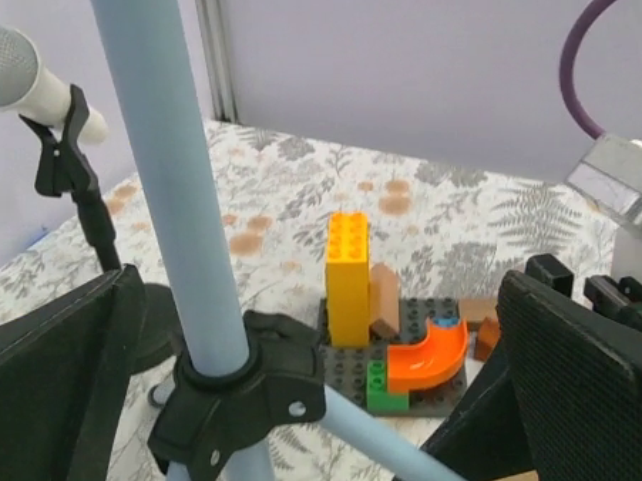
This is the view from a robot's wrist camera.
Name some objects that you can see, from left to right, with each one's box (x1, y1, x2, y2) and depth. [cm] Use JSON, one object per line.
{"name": "black microphone stand", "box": [21, 85, 182, 373], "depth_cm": 43.8}
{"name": "yellow toy block", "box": [326, 212, 372, 347], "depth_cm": 48.5}
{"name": "green toy block", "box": [366, 360, 410, 414], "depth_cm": 47.2}
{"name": "brown toy block", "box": [370, 263, 400, 340], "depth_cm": 55.2}
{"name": "orange curved toy block", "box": [387, 319, 468, 394], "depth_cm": 47.2}

